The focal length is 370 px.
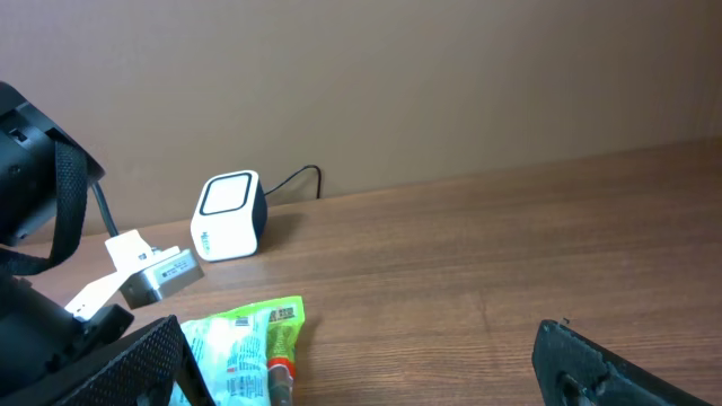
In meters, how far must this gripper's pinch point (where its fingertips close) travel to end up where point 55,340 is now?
0.182

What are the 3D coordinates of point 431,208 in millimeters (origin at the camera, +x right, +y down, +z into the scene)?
(108, 9, 538)

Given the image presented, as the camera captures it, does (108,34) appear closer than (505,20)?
No

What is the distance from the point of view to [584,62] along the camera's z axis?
0.527 metres

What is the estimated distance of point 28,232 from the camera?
0.187 meters

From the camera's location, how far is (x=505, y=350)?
29.7cm

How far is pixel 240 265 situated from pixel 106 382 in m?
0.448

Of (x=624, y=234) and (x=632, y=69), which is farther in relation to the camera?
(x=632, y=69)

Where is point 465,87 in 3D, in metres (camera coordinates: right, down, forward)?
(0.163, -0.173, 0.553)

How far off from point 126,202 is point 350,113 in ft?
1.488

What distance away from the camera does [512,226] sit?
45.5cm

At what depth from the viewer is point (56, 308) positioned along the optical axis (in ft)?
0.642

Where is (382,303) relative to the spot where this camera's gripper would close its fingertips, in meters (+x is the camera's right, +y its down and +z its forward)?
(0.026, 0.070, 0.279)

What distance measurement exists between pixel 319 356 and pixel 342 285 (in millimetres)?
97

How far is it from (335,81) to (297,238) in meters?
0.245

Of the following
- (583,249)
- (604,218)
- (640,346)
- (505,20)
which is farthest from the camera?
(505,20)

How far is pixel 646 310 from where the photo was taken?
0.304 meters

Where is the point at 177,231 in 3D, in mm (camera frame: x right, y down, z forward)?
(-314, 52, 635)

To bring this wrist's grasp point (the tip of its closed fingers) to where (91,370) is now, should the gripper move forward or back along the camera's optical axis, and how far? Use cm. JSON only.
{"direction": "back", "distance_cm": 3.0}

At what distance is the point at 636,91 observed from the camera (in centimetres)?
54.1

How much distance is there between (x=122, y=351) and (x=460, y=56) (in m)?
0.558

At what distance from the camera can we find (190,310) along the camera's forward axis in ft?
1.405

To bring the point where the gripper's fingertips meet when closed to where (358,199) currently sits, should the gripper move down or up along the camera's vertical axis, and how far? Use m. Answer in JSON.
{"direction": "up", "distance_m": 0.039}

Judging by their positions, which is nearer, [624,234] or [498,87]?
[624,234]

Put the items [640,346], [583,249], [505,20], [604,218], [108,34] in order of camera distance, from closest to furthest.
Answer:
1. [640,346]
2. [583,249]
3. [604,218]
4. [505,20]
5. [108,34]

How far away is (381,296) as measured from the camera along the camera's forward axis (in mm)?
385

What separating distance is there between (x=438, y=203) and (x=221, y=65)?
39.2 centimetres
